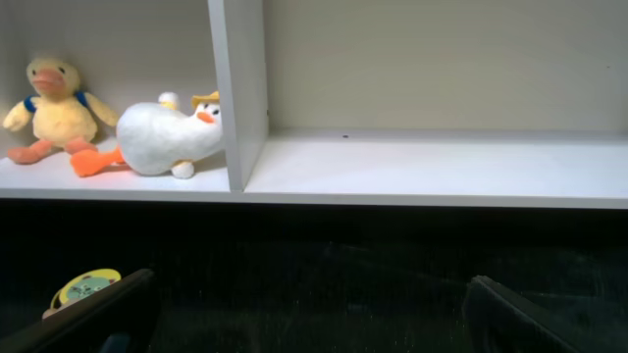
If the wrist camera were aimed at the yellow plush duck at pixel 64,124, which way should it pan to aim at the white plush duck at pixel 167,138, right or left?
[1] left [2] right
[2] right
In the image, which direction should the yellow plush duck at pixel 64,124 be nudged to increase its distance from the white plush duck at pixel 167,138, right or left?
[1] left [2] right
[1] left
